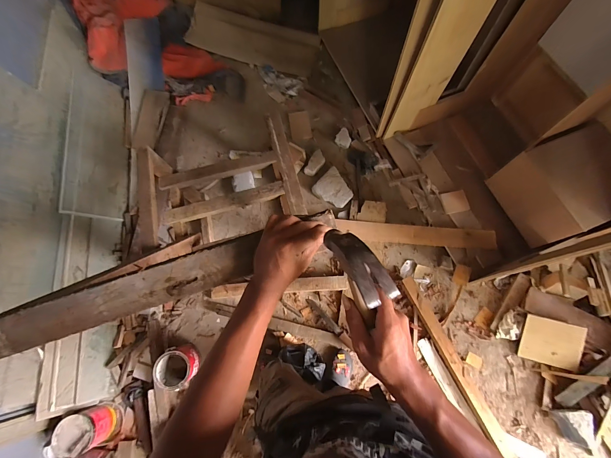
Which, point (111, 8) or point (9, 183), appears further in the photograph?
point (111, 8)

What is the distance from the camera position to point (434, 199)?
1.48m

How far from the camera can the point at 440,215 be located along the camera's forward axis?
145.8 centimetres

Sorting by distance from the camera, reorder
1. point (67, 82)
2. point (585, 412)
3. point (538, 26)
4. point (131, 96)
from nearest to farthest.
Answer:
point (585, 412) < point (538, 26) < point (67, 82) < point (131, 96)

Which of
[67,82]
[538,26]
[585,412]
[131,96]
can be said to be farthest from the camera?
[131,96]

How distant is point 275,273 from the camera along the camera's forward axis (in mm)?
397

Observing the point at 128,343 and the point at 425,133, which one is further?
the point at 425,133

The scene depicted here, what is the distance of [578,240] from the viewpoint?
111.2 centimetres

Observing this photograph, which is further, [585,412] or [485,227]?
[485,227]

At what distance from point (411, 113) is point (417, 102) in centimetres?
7.3

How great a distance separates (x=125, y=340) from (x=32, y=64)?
1481mm

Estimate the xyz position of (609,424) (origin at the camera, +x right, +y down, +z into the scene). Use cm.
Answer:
(126.7, 81.8, 115.6)

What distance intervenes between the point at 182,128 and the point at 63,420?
1.51 meters

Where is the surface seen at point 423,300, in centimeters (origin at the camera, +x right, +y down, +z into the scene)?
(56.5, 34.0, 132.3)

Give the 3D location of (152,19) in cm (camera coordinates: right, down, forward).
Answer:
(-96.9, -133.2, 176.0)

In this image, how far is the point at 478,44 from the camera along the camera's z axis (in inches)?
48.44

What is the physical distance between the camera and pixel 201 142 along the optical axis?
1.70 meters

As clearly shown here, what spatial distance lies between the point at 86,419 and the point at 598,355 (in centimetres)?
215.5

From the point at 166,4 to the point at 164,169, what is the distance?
1271mm

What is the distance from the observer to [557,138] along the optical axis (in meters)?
1.21

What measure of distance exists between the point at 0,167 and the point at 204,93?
3.599ft

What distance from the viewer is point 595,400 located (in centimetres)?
117.5

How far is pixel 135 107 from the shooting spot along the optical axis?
171.1 centimetres
